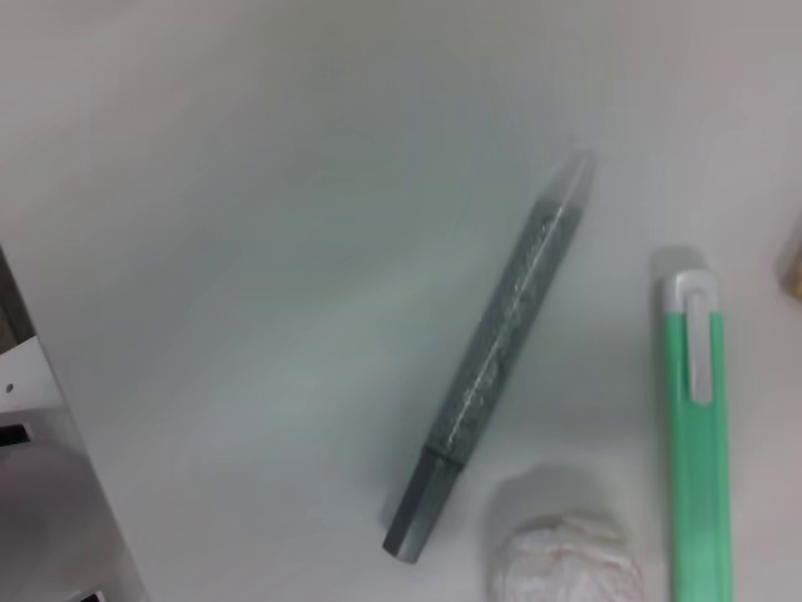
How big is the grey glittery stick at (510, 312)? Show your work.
Real size ≈ 13.3 cm
Edge pixels: (399, 558), (584, 152)
Size in pixels = sqrt((584 - 399)^2 + (558 - 152)^2) = 446 px
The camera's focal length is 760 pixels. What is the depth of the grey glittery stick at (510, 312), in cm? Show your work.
Depth = focal length * real size / size in pixels = 760 * 13.3 / 446 = 22.7 cm
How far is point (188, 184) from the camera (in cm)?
25.2
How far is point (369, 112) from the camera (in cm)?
24.5
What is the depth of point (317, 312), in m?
0.242
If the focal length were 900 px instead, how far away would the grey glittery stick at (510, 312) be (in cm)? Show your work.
Depth = focal length * real size / size in pixels = 900 * 13.3 / 446 = 26.8 cm
